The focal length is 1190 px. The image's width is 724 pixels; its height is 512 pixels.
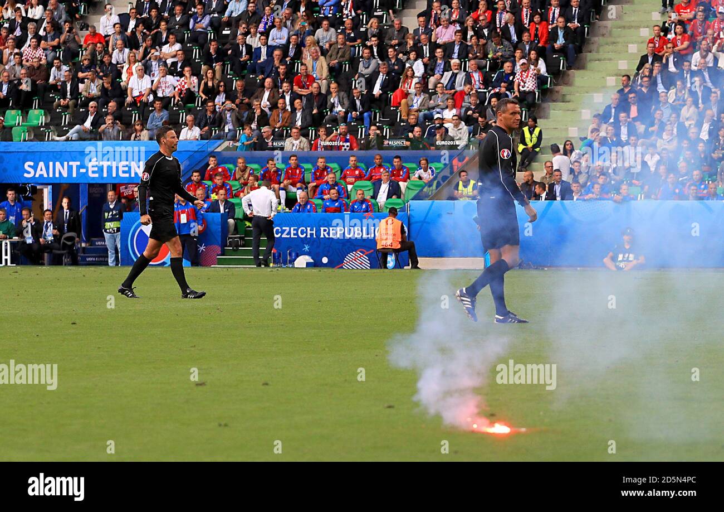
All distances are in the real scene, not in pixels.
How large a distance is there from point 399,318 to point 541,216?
12.6 metres

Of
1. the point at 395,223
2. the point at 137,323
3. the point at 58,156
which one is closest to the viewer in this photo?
the point at 137,323

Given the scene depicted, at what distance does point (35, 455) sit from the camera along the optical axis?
6.03 meters

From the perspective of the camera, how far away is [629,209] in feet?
78.0

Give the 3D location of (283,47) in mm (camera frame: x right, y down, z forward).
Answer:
(-2147, -5724, 32531)

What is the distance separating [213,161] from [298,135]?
220cm

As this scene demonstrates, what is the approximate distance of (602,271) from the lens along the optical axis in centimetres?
2277

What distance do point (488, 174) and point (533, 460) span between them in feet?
21.1

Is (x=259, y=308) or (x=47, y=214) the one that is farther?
(x=47, y=214)

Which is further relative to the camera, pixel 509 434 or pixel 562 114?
pixel 562 114

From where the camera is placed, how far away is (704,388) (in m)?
8.10

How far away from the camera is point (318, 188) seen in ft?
90.4

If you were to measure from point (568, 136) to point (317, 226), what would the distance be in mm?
5920

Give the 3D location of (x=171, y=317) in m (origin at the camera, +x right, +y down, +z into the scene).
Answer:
(-2.13, 0.69, 13.27)

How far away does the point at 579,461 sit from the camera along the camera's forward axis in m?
5.85

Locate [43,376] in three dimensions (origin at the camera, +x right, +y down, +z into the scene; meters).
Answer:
(-2.35, 0.88, 8.73)

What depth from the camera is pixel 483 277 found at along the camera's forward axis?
11984 millimetres

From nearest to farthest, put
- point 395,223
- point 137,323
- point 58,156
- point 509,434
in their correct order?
point 509,434, point 137,323, point 395,223, point 58,156

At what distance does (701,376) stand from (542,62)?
2066 centimetres

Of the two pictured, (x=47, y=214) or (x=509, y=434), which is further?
(x=47, y=214)

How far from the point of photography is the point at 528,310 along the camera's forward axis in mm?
14062

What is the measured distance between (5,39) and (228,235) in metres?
12.8

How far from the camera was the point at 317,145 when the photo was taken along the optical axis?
2866cm
